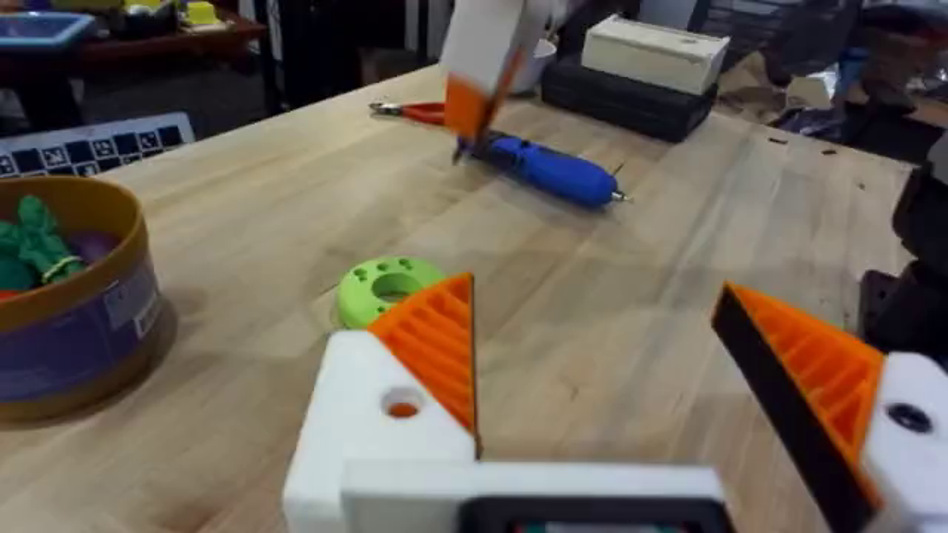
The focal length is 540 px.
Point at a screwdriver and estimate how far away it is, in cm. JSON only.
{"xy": [554, 171], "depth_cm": 58.6}
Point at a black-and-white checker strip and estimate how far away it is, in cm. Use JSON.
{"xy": [83, 150], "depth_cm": 135.7}
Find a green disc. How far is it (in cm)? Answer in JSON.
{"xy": [387, 279], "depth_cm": 43.5}
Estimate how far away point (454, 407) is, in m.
0.139
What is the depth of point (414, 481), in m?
0.100
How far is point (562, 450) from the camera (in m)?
0.338
